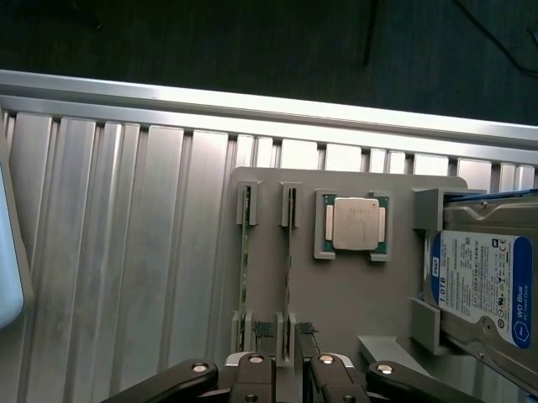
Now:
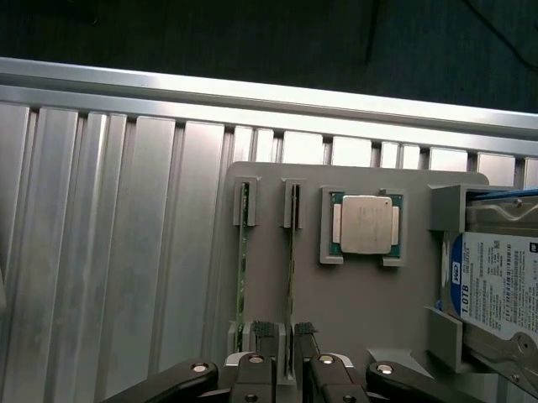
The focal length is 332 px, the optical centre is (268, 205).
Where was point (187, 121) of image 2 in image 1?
[195, 130]
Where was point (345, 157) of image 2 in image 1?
[338, 162]
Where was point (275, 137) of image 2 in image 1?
[274, 144]
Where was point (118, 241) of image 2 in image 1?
[132, 238]
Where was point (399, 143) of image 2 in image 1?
[386, 150]
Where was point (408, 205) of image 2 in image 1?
[394, 206]
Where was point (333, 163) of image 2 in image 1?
[326, 168]
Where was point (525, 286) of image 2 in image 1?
[489, 276]
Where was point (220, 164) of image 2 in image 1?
[224, 169]
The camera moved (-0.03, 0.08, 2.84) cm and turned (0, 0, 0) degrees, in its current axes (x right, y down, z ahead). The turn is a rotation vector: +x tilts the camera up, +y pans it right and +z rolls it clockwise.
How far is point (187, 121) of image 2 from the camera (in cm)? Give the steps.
Same point in image 1: (195, 130)
Lens distortion: small
With the camera's turn undone = (195, 130) rotated by (0, 0, 0) degrees = (195, 130)
Parallax in y = 130 - 121 = 9 px, too small to triangulate
Estimated depth ≈ 26.8 cm
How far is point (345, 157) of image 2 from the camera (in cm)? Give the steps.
Same point in image 1: (338, 162)
Lens distortion: small
With the camera's turn undone = (338, 162) rotated by (0, 0, 0) degrees = (338, 162)
Parallax in x = 338 - 345 = -7 px, too small to triangulate
Estimated depth ≈ 26.7 cm
